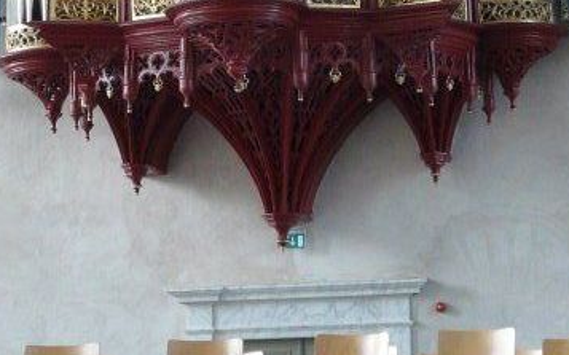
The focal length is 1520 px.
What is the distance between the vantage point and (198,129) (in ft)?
44.9

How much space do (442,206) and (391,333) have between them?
1.19 m

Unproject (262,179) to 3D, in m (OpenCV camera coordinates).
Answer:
(-0.19, 0.01, 13.18)

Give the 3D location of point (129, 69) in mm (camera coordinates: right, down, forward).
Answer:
(-1263, -886, 12393)

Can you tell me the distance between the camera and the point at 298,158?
13050 millimetres

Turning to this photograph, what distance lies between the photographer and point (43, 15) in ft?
41.3

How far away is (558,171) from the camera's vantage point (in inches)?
514

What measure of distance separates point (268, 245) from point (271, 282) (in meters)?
0.33

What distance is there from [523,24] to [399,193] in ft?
6.20

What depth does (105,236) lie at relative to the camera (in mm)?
13774

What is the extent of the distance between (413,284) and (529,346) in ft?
3.64

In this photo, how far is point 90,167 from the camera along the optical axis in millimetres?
13883

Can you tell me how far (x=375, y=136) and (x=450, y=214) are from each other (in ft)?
3.12

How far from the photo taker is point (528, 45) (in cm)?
1259

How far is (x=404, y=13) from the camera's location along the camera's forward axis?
39.7 ft

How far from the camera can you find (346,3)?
12.2 metres

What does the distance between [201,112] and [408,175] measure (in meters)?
1.89

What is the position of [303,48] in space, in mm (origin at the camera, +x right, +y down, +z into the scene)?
(154, -1038, 12178)
